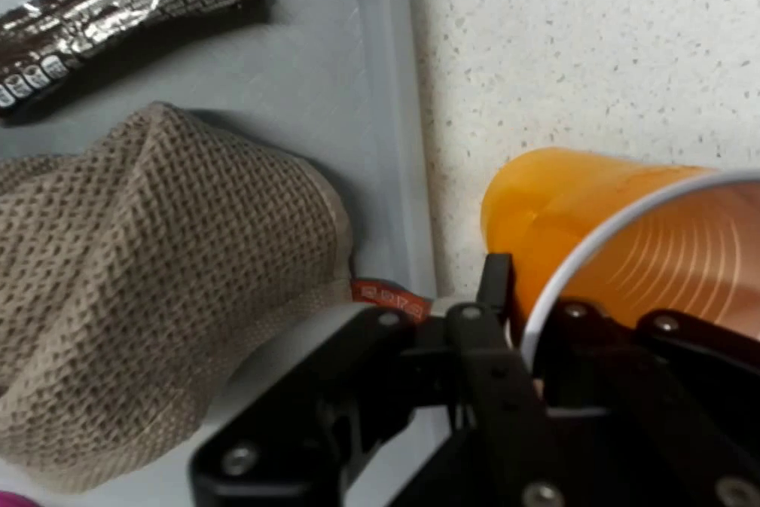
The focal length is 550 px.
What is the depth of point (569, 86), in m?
0.23
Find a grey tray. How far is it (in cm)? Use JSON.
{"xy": [318, 77], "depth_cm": 22.5}
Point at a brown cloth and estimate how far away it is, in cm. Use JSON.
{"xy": [144, 288], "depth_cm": 17.4}
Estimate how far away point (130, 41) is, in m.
0.22
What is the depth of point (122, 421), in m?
0.19
